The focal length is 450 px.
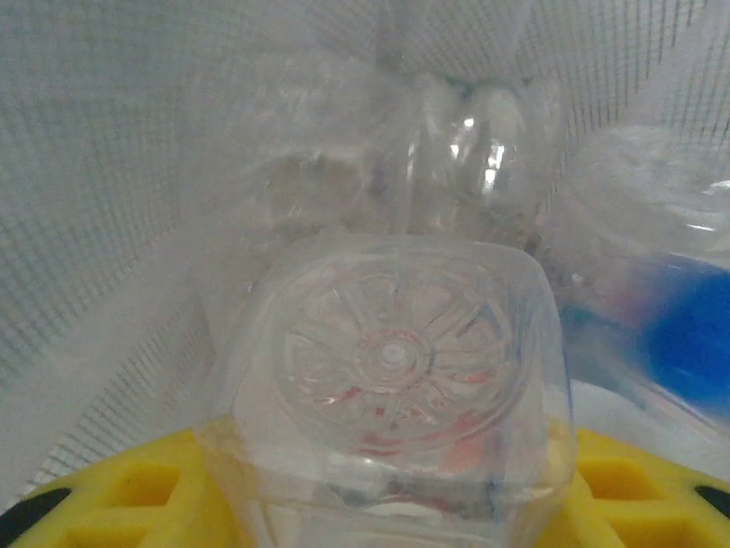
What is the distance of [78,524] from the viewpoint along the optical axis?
55 mm

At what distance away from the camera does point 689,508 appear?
0.188ft

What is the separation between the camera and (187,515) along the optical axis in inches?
2.23

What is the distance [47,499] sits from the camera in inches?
2.38

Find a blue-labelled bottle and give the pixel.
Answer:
(683,343)

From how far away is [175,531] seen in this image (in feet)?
0.176

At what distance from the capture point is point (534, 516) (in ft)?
0.186

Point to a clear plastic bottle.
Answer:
(394,360)

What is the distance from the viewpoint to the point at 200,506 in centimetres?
5.9

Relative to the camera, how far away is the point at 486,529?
0.057 metres
